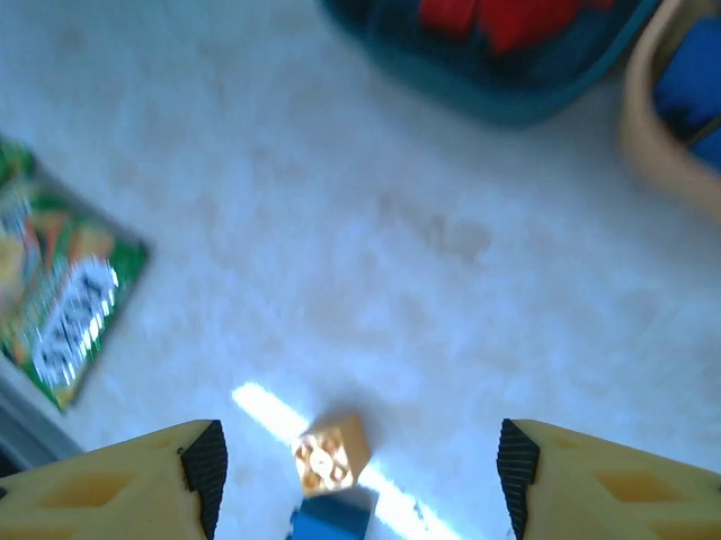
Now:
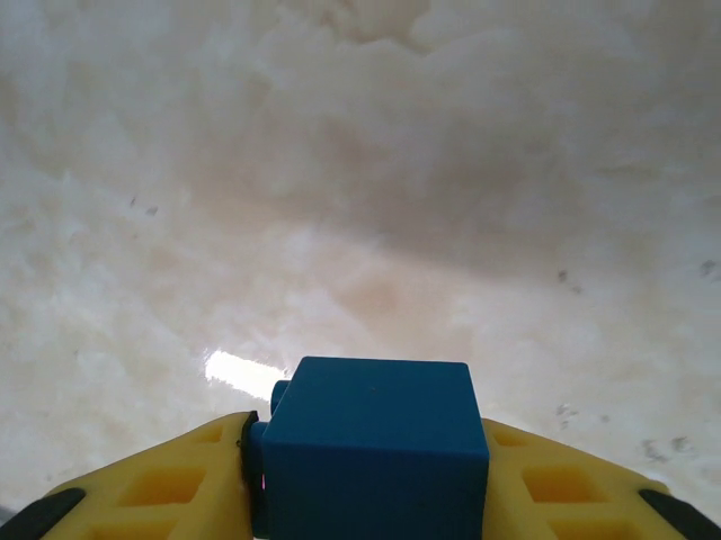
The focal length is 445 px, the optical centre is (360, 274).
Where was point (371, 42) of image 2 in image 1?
[447, 255]
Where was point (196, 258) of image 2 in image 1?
[296, 351]
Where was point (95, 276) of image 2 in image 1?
[226, 340]
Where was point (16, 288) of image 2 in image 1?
[172, 331]
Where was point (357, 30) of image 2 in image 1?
[441, 246]
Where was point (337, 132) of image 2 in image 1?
[411, 302]
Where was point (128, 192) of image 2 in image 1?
[266, 295]
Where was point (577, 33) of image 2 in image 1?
[577, 291]
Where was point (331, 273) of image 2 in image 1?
[381, 390]
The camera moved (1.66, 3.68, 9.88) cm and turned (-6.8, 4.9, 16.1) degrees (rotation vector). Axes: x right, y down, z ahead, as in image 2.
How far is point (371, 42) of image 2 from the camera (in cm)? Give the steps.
Same point in image 1: (447, 255)
Lens distortion: small
Without the rotation = (447, 255) rotated by (6.8, -4.9, -16.1) degrees = (393, 185)
Disparity in y = 185 − 42 = 143 px
Pixels from centre = 185 − 274 = -89 px
Depth = (focal length × move down − pixels from centre × move ahead) ÷ disparity = (445 × 3.68 − (-89) × 9.88) ÷ 143 = (1637.6 − (-879.32)) ÷ 143 = 2516.92 ÷ 143 = 17.6 cm
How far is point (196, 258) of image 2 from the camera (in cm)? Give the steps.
Same point in image 1: (296, 351)
Lens distortion: small
Without the rotation = (296, 351) rotated by (6.8, -4.9, -16.1) degrees = (275, 319)
Disparity in x = 275 − 196 = 79 px
Pixels from centre = 275 − 360 = -85 px
Depth = (focal length × move right − pixels from centre × move ahead) ÷ disparity = (445 × 1.66 − (-85) × 9.88) ÷ 79 = (738.7 − (-839.8)) ÷ 79 = 1578.5 ÷ 79 = 20.0 cm
